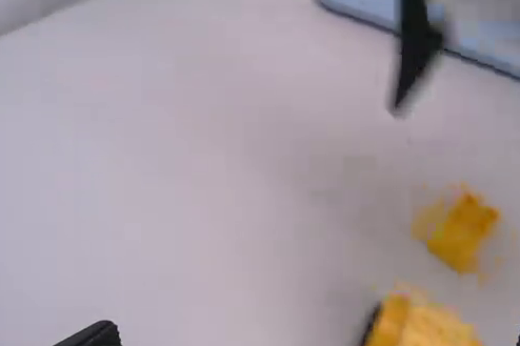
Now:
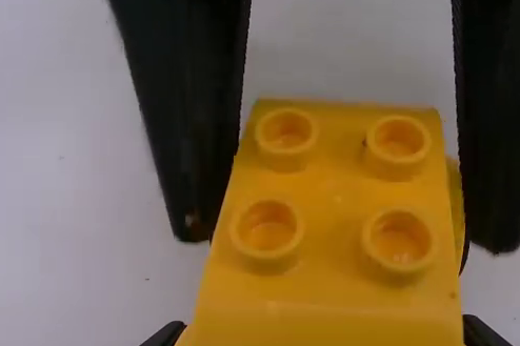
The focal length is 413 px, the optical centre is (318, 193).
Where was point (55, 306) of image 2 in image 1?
[274, 322]
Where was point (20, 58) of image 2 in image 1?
[266, 169]
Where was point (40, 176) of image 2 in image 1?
[272, 249]
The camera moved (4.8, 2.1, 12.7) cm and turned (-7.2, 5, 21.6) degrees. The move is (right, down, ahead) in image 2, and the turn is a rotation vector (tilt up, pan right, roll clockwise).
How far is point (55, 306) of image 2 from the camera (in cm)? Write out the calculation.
In image 1: (274, 322)
Lens distortion: small
Without the rotation = (274, 322) rotated by (7.2, -5, -21.6) degrees = (280, 282)
Disparity in x = 280 - 55 = 225 px
Pixels from centre = 280 - 318 = -38 px
Depth = (focal length * move right - pixels from centre * move ahead) / disparity = (413 * 4.8 - (-38) * 12.7) / 225 = (1982.4 - (-482.6)) / 225 = 2465 / 225 = 11.0 cm
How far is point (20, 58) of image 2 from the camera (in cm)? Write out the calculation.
In image 1: (266, 169)
Lens distortion: small
Without the rotation = (266, 169) rotated by (7.2, -5, -21.6) degrees = (214, 145)
Disparity in x = 214 - 20 = 194 px
Pixels from centre = 214 - 318 = -104 px
Depth = (focal length * move right - pixels from centre * move ahead) / disparity = (413 * 4.8 - (-104) * 12.7) / 194 = (1982.4 - (-1320.8)) / 194 = 3303.2 / 194 = 17.0 cm
